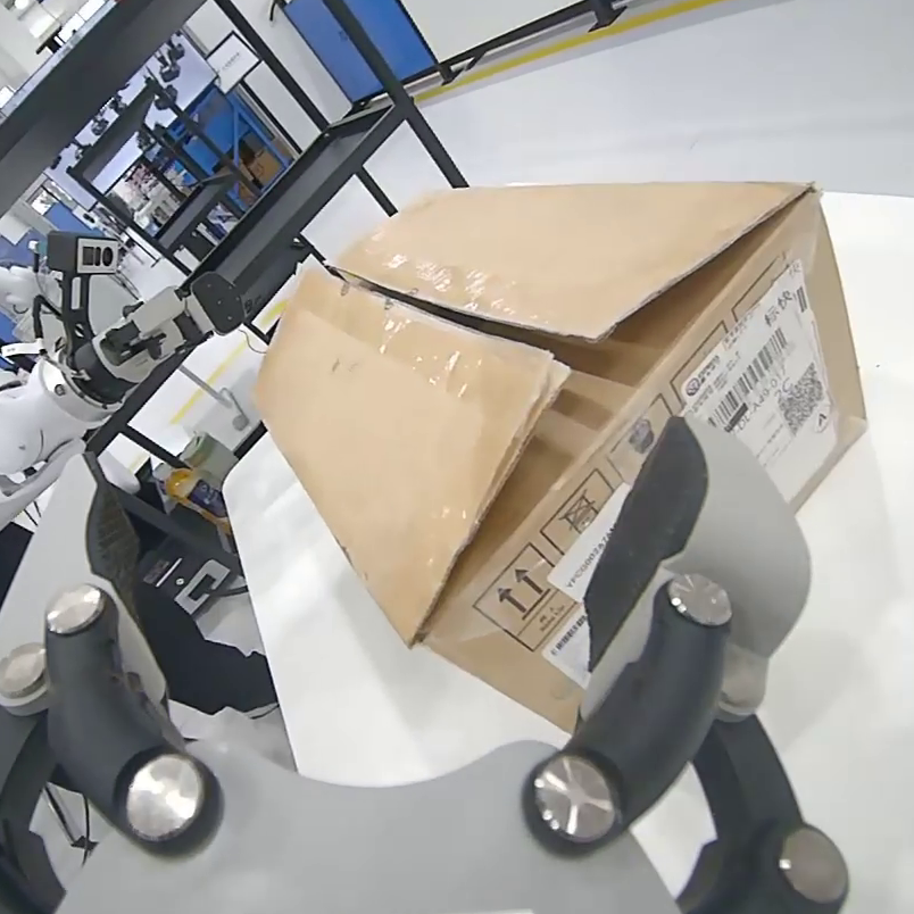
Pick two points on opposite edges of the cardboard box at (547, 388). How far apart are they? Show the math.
Actual size ~ 24.3 cm
Endpoints: (358, 575), (757, 183)
Size in the image = sqrt((757 - 358)**2 + (575 - 183)**2) = 559 px
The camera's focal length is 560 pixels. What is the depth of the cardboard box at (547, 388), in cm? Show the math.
Distance = focal length * actual size / size in the image = 560 * 24.3 / 559 = 24.3 cm
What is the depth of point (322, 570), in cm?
51.9
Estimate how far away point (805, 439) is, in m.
0.27
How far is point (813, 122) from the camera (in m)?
1.29
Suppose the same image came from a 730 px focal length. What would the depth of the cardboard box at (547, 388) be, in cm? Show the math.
Distance = focal length * actual size / size in the image = 730 * 24.3 / 559 = 31.7 cm
